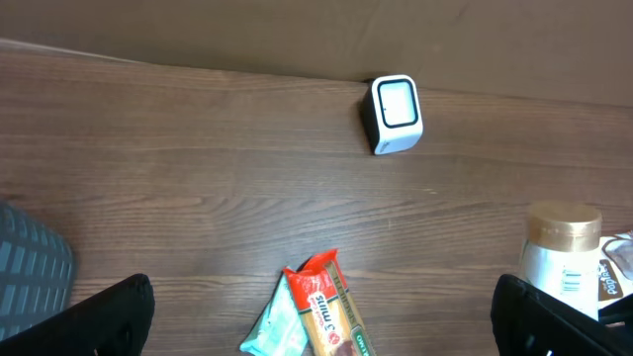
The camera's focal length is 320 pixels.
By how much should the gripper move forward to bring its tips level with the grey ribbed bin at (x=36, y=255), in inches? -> 7.9 inches.
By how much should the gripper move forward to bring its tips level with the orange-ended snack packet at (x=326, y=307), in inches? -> 10.7 inches.
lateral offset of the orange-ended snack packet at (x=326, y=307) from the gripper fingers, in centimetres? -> Right 1.2 centimetres.
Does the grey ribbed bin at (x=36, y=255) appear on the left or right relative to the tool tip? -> Left.
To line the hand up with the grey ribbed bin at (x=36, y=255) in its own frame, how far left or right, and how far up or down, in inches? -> Left 12.0 inches, down 6.0 inches.
